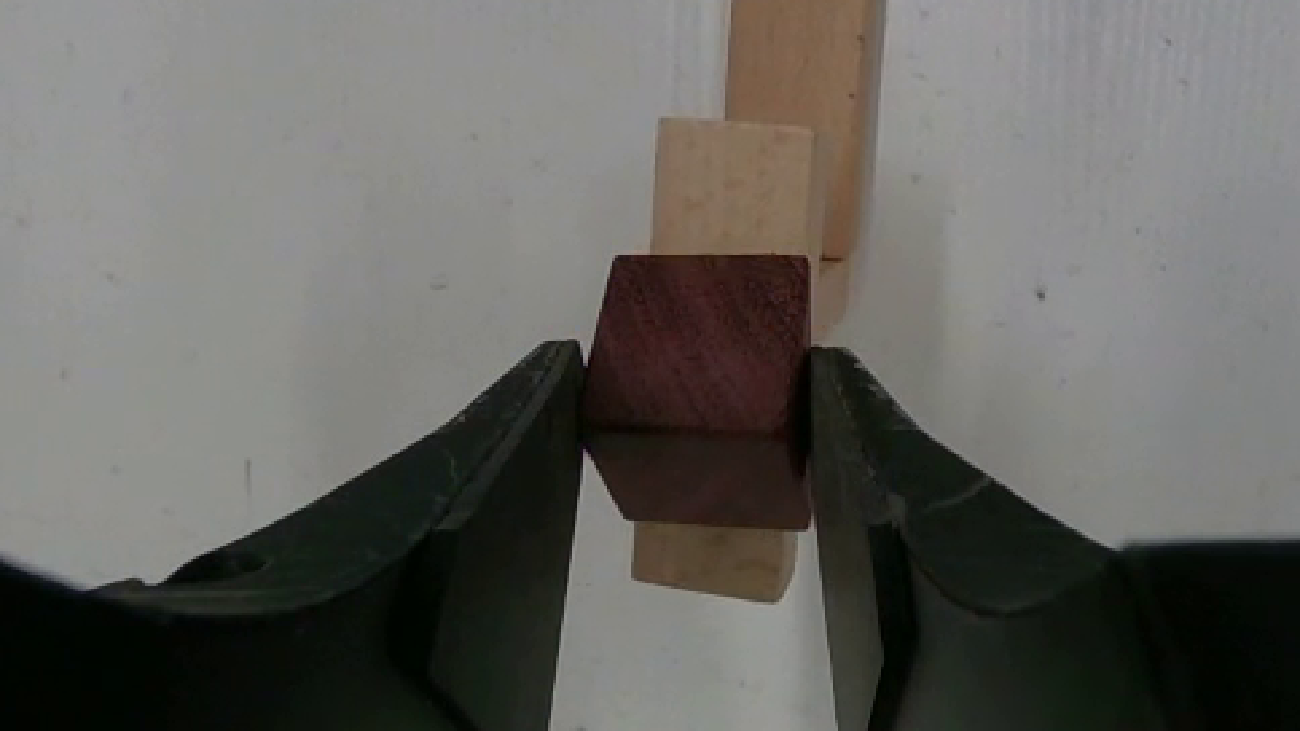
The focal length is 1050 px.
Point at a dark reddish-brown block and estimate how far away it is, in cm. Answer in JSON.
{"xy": [699, 366], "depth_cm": 14.2}
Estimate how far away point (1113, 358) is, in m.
0.232
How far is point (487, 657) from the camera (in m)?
0.093
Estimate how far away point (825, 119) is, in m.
0.227
